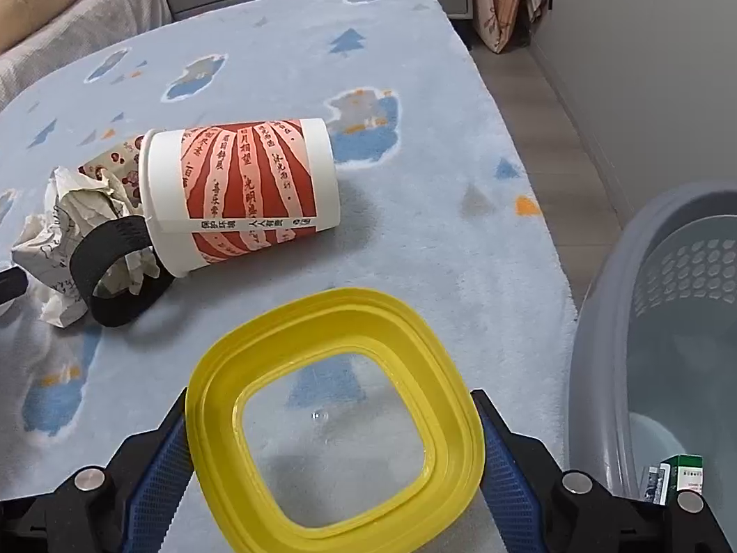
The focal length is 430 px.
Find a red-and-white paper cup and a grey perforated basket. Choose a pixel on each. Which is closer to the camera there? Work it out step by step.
Red-and-white paper cup: pixel (223, 191), depth ≈ 16.5 cm
Grey perforated basket: pixel (699, 358), depth ≈ 23.9 cm
Compare the depths: 16.5 < 23.9
Closer: red-and-white paper cup
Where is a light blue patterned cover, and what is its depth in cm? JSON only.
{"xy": [26, 402], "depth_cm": 18.3}
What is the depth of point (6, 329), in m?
0.22
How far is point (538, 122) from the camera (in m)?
0.93
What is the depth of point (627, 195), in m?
0.68
